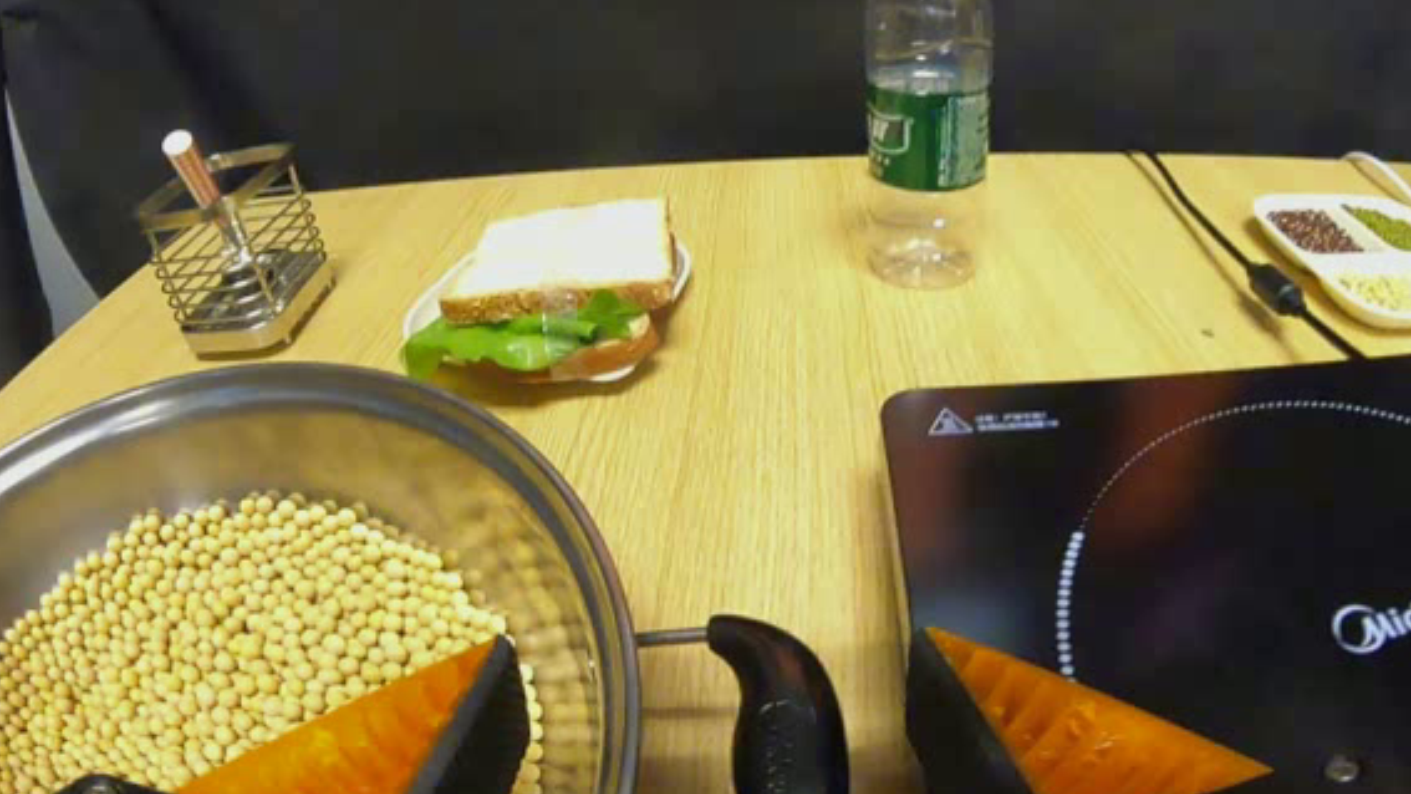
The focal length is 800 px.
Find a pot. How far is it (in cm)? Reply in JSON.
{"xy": [260, 429], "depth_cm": 24.0}
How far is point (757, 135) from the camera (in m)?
0.623
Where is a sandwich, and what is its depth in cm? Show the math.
Position in the image: (558, 292)
Endpoints: (438, 308), (673, 282)
Size in the image = √((673 - 438)² + (308 - 282)²) = 236 px
Actual size ≈ 11.1 cm
Distance from the camera = focal length · actual size / size in the image = 800 · 11.1 / 236 = 37.6 cm
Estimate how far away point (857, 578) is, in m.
0.244
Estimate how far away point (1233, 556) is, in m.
0.169
